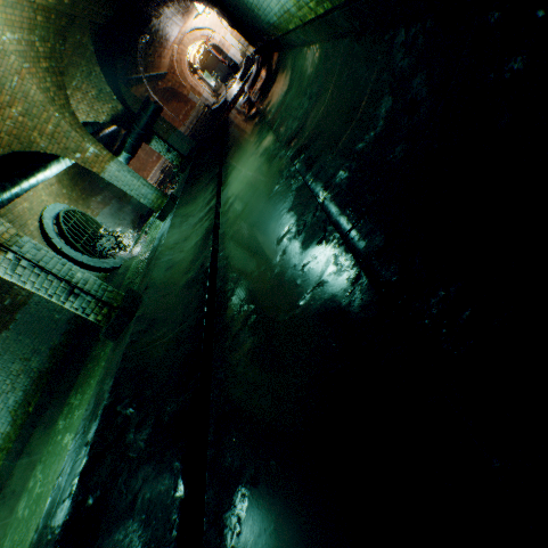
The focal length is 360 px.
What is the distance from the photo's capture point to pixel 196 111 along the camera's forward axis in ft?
102

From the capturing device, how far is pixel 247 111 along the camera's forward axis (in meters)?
12.5

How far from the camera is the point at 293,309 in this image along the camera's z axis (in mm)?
2718

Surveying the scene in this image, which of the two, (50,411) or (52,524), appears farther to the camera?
(50,411)

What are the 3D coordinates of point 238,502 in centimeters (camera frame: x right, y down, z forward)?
(-20, 129, 196)

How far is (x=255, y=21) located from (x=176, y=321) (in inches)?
341

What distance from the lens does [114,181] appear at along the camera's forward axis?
9.13 meters

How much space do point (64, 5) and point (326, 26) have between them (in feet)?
22.6

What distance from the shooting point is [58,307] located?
430 inches

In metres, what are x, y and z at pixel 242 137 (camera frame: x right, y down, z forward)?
(-0.89, -3.66, 10.09)

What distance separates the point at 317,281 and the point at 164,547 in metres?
1.94

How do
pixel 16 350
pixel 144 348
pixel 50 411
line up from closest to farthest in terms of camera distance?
1. pixel 144 348
2. pixel 50 411
3. pixel 16 350

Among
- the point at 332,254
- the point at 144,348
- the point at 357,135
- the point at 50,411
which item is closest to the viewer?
the point at 332,254

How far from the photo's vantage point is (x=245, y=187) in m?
6.32

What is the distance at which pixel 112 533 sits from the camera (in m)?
2.40

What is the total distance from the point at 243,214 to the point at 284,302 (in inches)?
111

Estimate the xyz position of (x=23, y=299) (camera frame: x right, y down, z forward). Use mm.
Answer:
(-7358, 747, 10194)

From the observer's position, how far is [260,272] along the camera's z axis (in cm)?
363

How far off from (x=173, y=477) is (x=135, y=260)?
1297 centimetres

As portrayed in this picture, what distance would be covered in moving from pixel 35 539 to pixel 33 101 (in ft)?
26.8

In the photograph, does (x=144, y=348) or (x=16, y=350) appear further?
(x=16, y=350)

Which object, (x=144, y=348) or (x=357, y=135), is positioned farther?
(x=144, y=348)

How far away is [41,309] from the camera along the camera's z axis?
1040 centimetres
